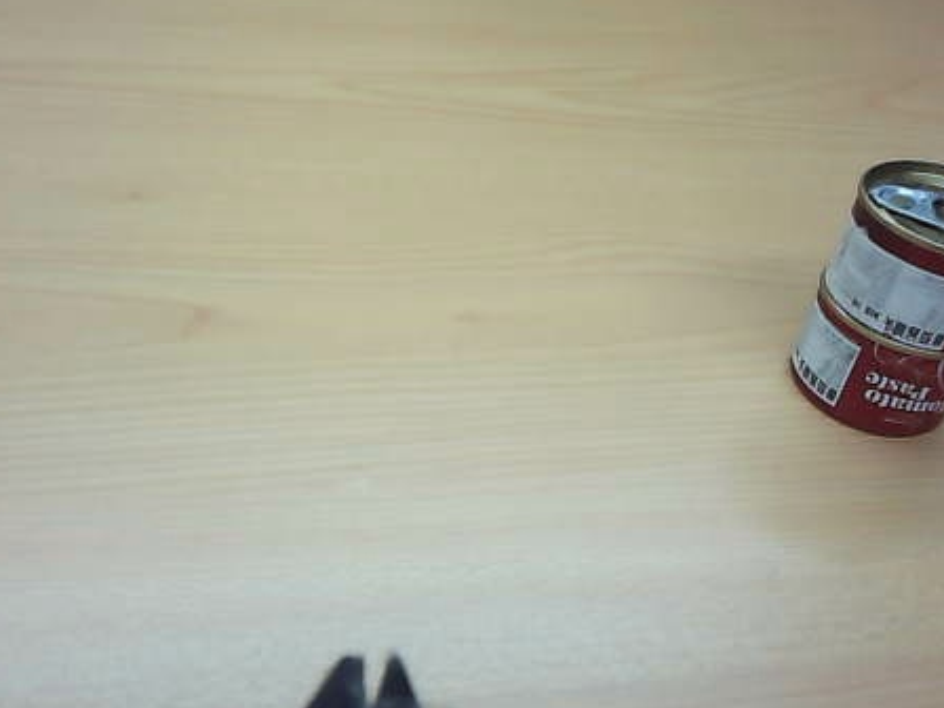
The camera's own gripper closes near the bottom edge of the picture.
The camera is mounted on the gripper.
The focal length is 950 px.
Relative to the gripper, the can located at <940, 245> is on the right.
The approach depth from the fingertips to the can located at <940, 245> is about 0.191 meters.
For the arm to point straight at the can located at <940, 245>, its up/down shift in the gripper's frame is 0.040 meters down.
